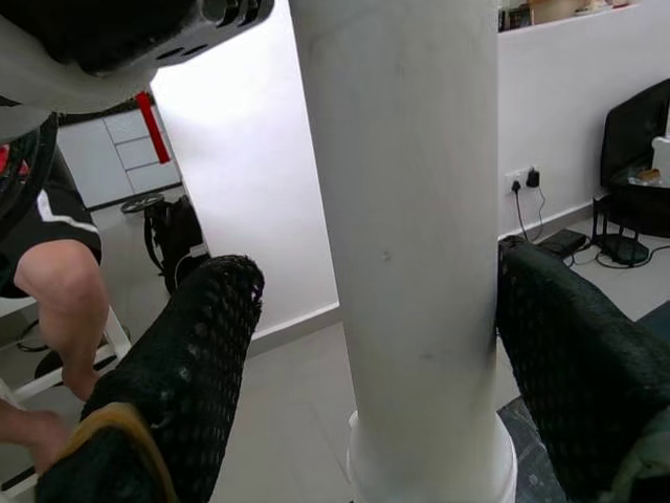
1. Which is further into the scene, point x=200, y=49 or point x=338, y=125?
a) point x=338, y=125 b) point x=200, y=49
b) point x=200, y=49
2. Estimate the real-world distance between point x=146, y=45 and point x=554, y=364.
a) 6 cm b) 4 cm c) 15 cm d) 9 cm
d) 9 cm
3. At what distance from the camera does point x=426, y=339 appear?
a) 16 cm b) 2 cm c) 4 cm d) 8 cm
d) 8 cm
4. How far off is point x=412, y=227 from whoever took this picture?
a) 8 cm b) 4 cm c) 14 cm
a) 8 cm
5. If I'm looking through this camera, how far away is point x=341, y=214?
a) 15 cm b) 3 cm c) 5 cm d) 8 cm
d) 8 cm
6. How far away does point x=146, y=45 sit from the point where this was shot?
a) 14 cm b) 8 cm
b) 8 cm
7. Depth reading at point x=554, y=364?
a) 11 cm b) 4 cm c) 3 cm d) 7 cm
d) 7 cm
